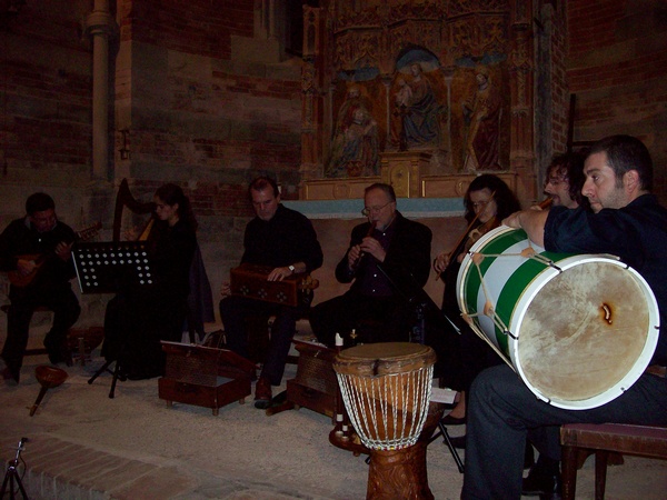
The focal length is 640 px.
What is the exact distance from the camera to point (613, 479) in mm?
3035

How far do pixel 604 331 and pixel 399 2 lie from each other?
609 centimetres

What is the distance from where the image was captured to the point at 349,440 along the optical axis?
10.2ft

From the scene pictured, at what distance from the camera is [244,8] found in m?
8.61

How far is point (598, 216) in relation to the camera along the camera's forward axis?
221 cm

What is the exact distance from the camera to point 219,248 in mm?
8383

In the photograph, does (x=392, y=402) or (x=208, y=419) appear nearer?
(x=392, y=402)

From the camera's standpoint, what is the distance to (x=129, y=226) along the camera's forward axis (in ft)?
25.0

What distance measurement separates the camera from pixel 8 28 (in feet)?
23.5

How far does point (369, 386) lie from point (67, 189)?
20.5 feet

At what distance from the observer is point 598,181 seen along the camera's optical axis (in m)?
2.36

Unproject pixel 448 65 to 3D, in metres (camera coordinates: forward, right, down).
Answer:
(7.29, 1.31, -2.10)

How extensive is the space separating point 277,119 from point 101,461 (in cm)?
616

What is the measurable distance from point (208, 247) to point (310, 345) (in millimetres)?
4538

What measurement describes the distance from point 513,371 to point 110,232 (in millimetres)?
6375

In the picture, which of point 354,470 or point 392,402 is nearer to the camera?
point 392,402

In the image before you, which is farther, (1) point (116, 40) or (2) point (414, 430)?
(1) point (116, 40)

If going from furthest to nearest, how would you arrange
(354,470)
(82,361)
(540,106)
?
(540,106) > (82,361) > (354,470)

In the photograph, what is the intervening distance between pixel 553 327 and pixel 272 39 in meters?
7.34

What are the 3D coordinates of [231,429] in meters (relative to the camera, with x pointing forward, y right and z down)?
(3.88, -0.61, 1.08)

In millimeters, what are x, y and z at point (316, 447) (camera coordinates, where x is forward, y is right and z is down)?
(3559, -95, 1093)

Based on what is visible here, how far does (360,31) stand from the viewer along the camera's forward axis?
7680mm

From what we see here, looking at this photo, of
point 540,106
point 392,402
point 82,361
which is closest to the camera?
point 392,402
